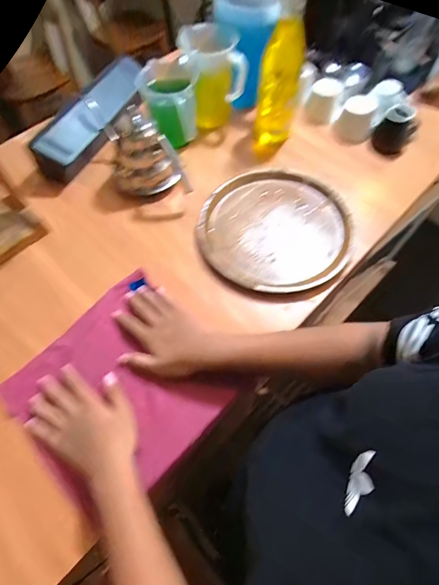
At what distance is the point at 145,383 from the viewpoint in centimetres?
51.3

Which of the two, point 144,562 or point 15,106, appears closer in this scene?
point 144,562

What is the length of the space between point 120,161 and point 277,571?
0.678 meters

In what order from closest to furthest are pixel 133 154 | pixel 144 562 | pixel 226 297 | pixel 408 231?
pixel 144 562
pixel 226 297
pixel 133 154
pixel 408 231

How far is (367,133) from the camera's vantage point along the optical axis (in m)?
0.800

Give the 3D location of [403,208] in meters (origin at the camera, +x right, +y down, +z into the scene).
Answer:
(0.500, -0.228, 0.896)

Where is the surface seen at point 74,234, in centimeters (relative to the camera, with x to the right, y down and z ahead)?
(-28.9, -11.6, 65.7)

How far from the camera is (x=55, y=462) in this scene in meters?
0.454

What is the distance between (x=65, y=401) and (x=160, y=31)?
2.194 meters

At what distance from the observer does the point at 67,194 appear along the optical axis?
0.688 meters

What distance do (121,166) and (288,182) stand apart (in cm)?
34.8

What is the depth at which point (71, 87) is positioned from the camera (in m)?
2.196

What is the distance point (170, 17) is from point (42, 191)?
7.033 ft

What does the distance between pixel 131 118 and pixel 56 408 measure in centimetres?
50.9

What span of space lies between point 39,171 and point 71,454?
0.568 metres

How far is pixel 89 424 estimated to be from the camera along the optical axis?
46.3 cm

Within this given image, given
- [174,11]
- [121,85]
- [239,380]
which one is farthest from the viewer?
[174,11]

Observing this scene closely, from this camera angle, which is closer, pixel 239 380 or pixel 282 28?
pixel 239 380

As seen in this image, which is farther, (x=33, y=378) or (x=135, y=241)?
(x=135, y=241)

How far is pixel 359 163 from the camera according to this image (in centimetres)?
77.1

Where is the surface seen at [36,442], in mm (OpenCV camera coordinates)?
(-260, 214, 469)

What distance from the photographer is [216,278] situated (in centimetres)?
59.3

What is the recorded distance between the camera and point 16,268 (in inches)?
24.37
